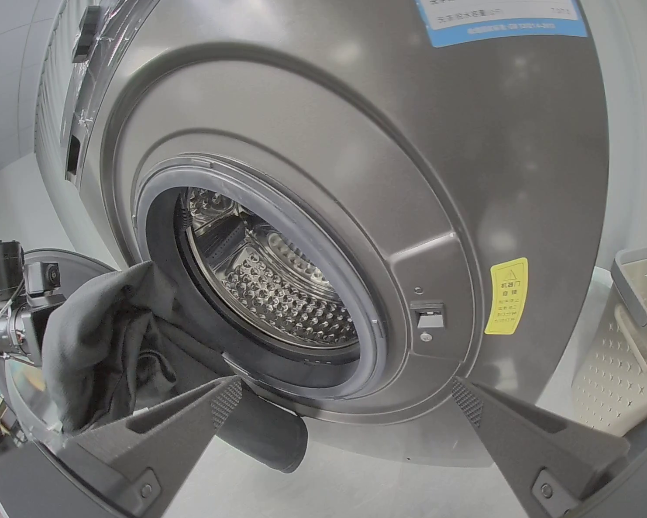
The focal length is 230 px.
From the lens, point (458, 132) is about 7.3 centimeters away.
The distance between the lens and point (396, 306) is 14.4 centimeters.
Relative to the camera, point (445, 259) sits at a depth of 10.8 centimeters.
